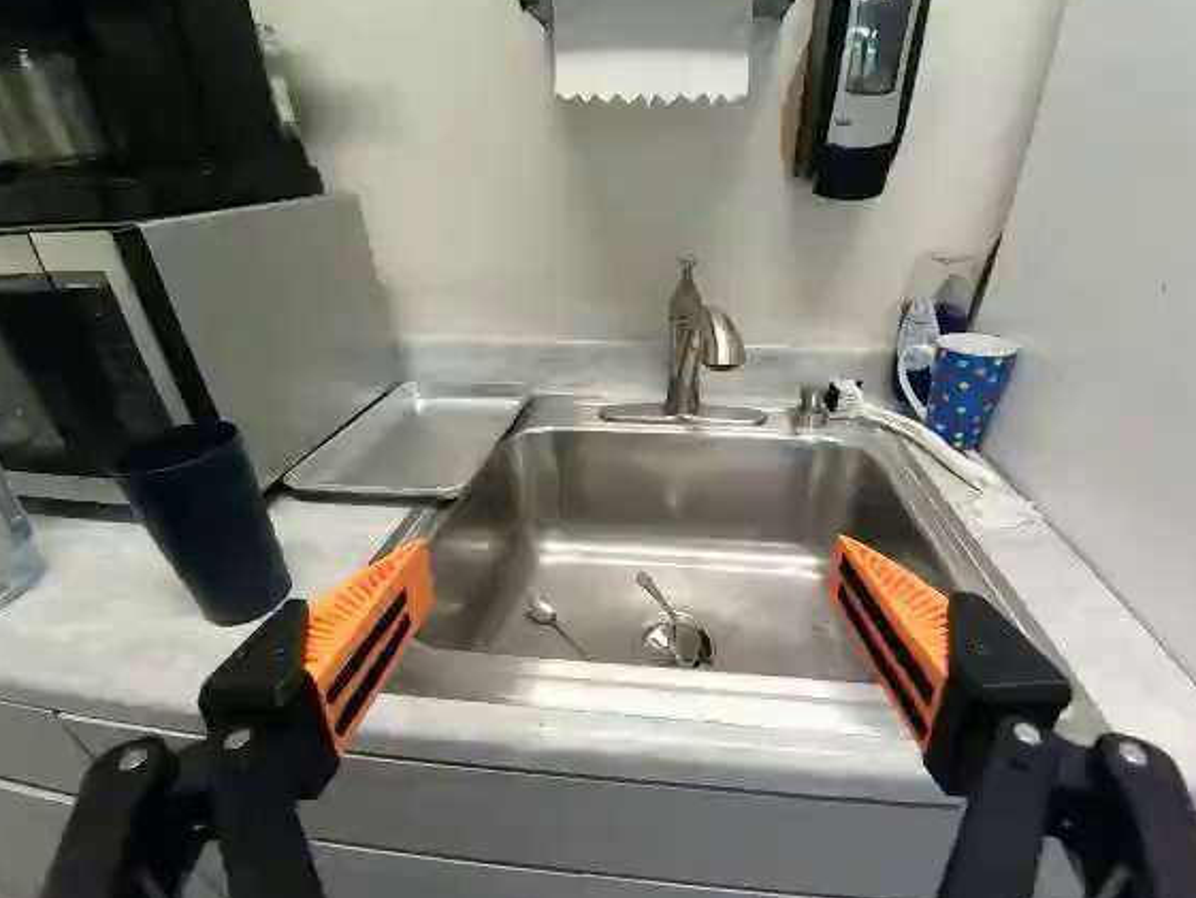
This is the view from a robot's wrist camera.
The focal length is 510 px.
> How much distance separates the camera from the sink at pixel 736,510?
~79.0 centimetres
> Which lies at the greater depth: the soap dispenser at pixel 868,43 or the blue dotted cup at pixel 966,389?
the blue dotted cup
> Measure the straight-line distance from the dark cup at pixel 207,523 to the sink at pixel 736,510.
~63.8 centimetres
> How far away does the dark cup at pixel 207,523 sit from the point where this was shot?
~40.4 centimetres
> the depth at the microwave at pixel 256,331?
~55.6 centimetres
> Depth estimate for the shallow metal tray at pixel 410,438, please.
~73.5 centimetres
